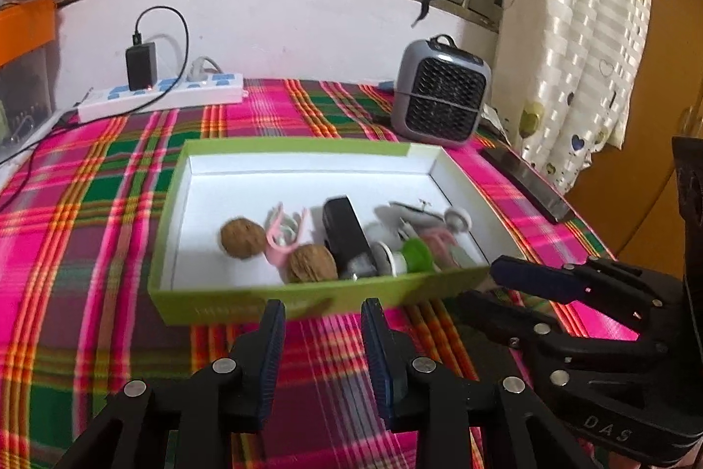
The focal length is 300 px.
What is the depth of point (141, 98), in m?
0.331
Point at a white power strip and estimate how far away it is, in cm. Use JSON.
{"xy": [222, 87], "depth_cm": 36.3}
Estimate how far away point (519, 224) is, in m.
0.275
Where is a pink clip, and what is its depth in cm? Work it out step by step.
Position in the image: (285, 231)
Edges: (267, 230), (299, 240)
Apparent size = √((299 - 267)² + (240 - 230)²) = 34 px
True size ≈ 2.2 cm
Distance = focal length · true size / apparent size = 300 · 2.2 / 34 = 19.4 cm
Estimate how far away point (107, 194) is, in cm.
21.7
